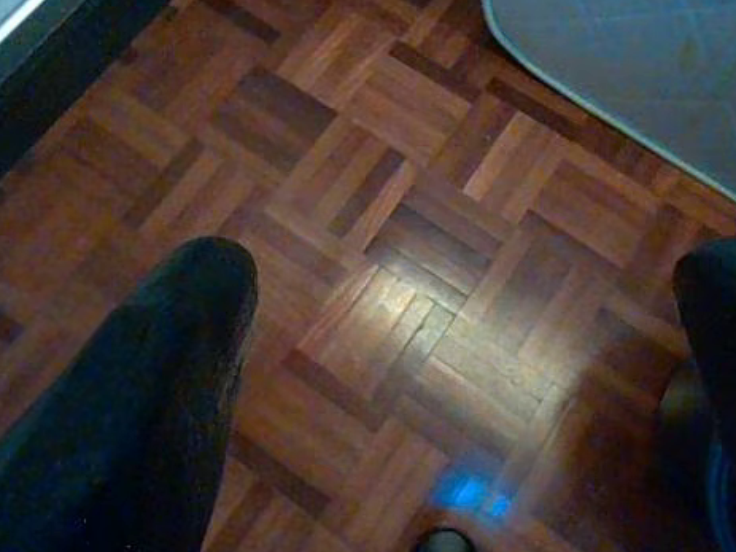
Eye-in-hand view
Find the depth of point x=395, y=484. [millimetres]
650

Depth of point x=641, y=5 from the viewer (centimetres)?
54.1

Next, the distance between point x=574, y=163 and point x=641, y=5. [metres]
0.204

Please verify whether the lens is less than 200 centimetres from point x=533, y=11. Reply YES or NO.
YES

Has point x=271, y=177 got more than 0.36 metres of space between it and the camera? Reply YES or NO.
YES

